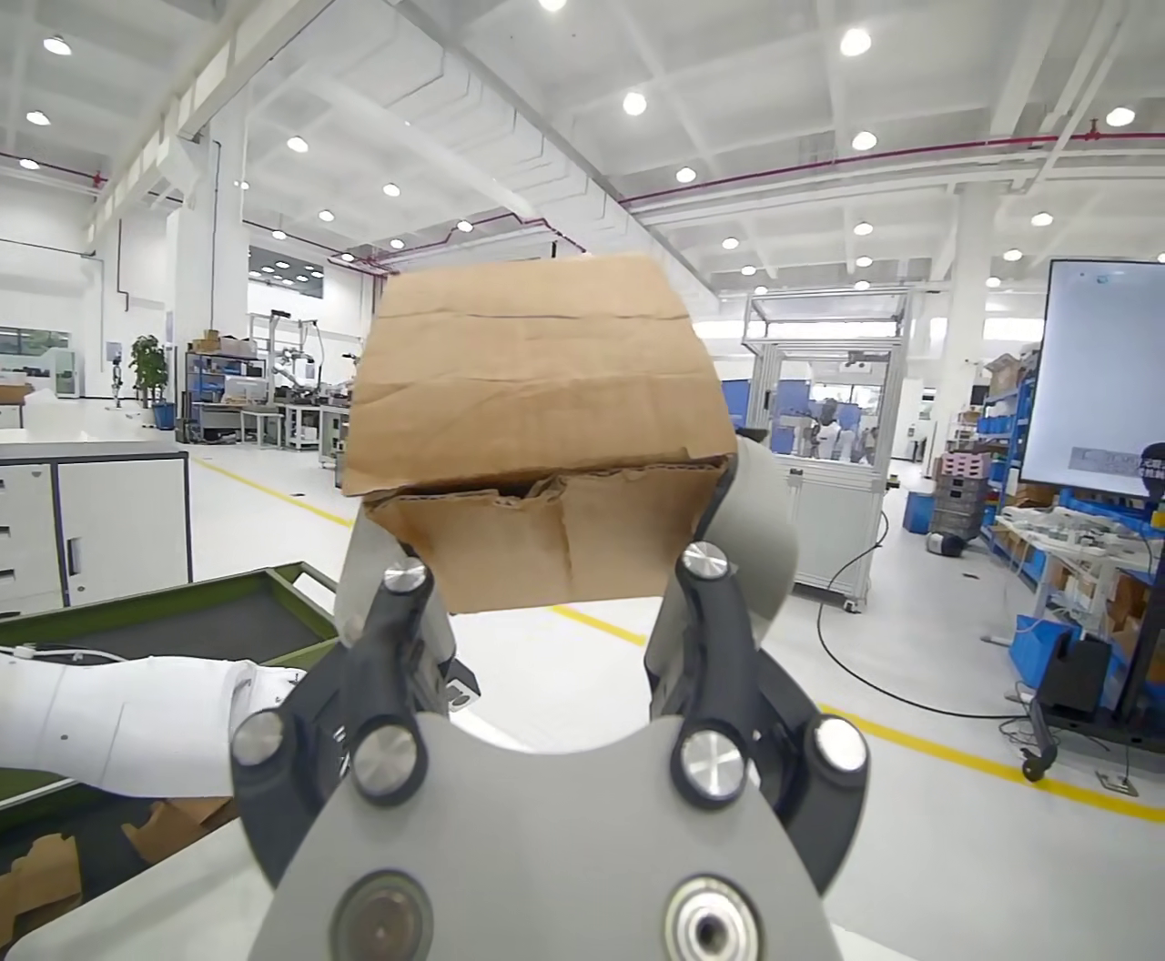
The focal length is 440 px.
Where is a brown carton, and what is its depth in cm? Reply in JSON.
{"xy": [540, 431], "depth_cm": 9.5}
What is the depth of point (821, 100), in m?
3.92
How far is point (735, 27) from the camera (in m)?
3.37
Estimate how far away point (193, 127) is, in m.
4.22
